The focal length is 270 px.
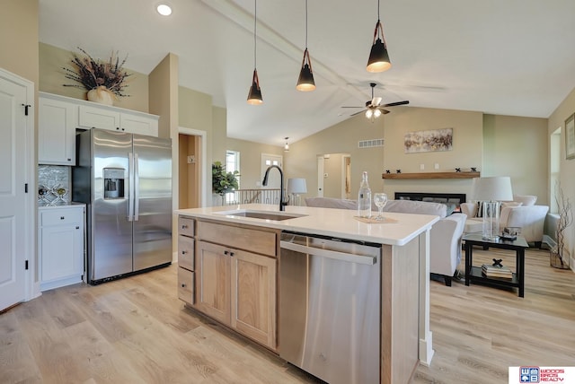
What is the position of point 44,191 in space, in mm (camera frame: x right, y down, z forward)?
(-2895, -5, 3240)

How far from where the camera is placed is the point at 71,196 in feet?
11.4

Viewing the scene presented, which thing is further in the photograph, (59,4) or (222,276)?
(59,4)

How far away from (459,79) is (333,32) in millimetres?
2121

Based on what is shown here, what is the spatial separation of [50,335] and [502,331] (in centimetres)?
353

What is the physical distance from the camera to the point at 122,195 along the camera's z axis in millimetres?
3408

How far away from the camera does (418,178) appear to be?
6574mm

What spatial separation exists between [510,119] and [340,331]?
21.8ft

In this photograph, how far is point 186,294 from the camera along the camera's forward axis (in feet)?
8.02

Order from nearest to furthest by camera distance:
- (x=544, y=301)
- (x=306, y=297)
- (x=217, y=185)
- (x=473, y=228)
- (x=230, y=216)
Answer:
(x=306, y=297), (x=230, y=216), (x=544, y=301), (x=473, y=228), (x=217, y=185)

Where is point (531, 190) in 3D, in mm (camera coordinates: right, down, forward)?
(5033, -28, 5613)

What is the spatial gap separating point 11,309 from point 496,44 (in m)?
5.38

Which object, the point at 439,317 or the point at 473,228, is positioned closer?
the point at 439,317

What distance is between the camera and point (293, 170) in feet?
31.5

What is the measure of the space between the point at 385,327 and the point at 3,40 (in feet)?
12.8

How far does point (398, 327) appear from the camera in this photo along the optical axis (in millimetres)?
1353

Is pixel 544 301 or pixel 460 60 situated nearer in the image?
pixel 544 301

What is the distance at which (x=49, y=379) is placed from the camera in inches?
64.1

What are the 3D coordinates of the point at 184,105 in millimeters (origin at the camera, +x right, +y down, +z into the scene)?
(-1805, -1521, 4773)

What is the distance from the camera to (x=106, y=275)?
323cm

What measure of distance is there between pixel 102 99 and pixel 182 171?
2.37 metres

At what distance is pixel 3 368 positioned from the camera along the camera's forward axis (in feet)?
5.66

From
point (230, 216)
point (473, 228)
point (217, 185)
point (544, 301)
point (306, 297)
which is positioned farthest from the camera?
point (217, 185)
